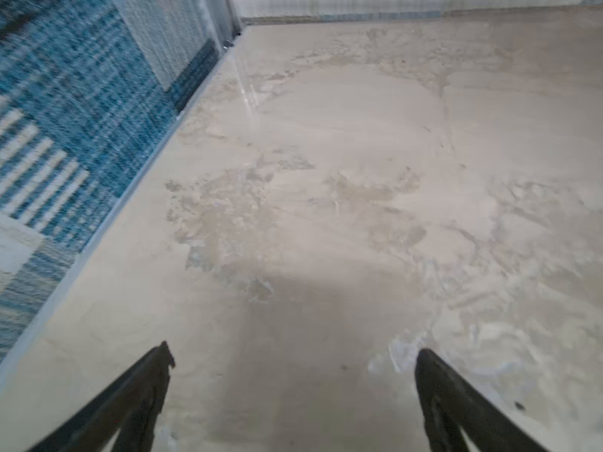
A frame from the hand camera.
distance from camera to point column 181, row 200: 0.215 m
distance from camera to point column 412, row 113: 0.224 m
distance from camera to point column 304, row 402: 0.135 m
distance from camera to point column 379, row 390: 0.133 m
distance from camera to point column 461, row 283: 0.151 m
